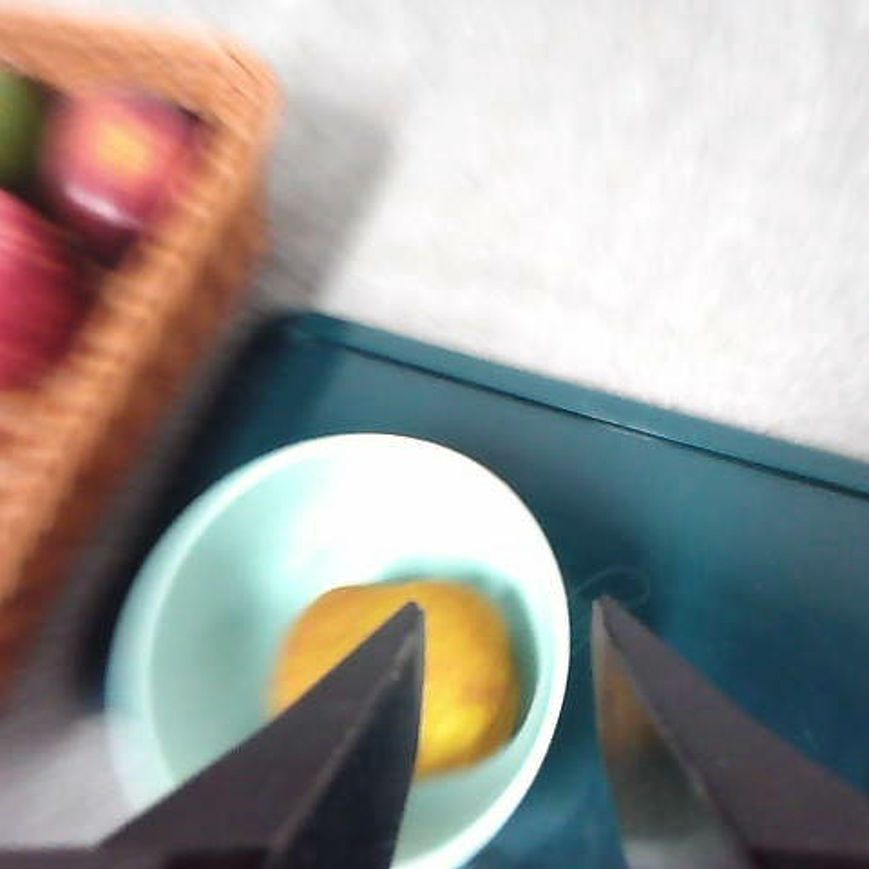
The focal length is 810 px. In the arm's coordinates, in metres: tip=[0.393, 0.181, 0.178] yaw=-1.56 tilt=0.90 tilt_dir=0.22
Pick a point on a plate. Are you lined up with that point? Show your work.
Plate: pixel (763, 542)
Going straight down, the gripper lands at: (622, 755)
Error right in the image ≈ 0.050 m
Error up in the image ≈ 0.062 m
Image right, in the arm's axes = (cos(yaw), sin(yaw)) = (cos(-1.56), sin(-1.56)) = (0.011, -1.000)
Image up, in the arm's axes = (-sin(yaw), cos(yaw)) = (1.000, 0.011)
Move = error right · image right + error up · image up = 0.050 · (0.011, -1.000) + 0.062 · (1.000, 0.011) = (0.063, -0.049) m
Goal = tip + move = (0.393, 0.181) + (0.063, -0.049) = (0.456, 0.132) m
Length of the move = √(0.063² + (-0.049)²) = 0.080 m
Lined up (within 0.02 m)? 0.080 ≥ 0.02, so no
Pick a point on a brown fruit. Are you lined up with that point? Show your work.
Brown fruit: pixel (467, 674)
Going straight down, the gripper lands at: (622, 755)
Error right in the image ≈ -0.036 m
Error up in the image ≈ 0.015 m
Image right, in the arm's axes = (cos(yaw), sin(yaw)) = (cos(-1.56), sin(-1.56)) = (0.011, -1.000)
Image up, in the arm's axes = (-sin(yaw), cos(yaw)) = (1.000, 0.011)
Move = error right · image right + error up · image up = -0.036 · (0.011, -1.000) + 0.015 · (1.000, 0.011) = (0.015, 0.036) m
Goal = tip + move = (0.393, 0.181) + (0.015, 0.036) = (0.408, 0.217) m
Length of the move = √(0.015² + 0.036²) = 0.039 m
Lined up (within 0.02 m)? 0.039 ≥ 0.02, so no
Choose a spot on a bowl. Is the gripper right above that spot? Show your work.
Bowl: pixel (183, 596)
Going straight down, the gripper lands at: (622, 755)
Error right in the image ≈ -0.118 m
Error up in the image ≈ 0.038 m
Image right, in the arm's axes = (cos(yaw), sin(yaw)) = (cos(-1.56), sin(-1.56)) = (0.011, -1.000)
Image up, in the arm's axes = (-sin(yaw), cos(yaw)) = (1.000, 0.011)
Move = error right · image right + error up · image up = -0.118 · (0.011, -1.000) + 0.038 · (1.000, 0.011) = (0.037, 0.118) m
Goal = tip + move = (0.393, 0.181) + (0.037, 0.118) = (0.430, 0.299) m
Length of the move = √(0.037² + 0.118²) = 0.124 m
Lined up (within 0.02 m)? 0.124 ≥ 0.02, so no
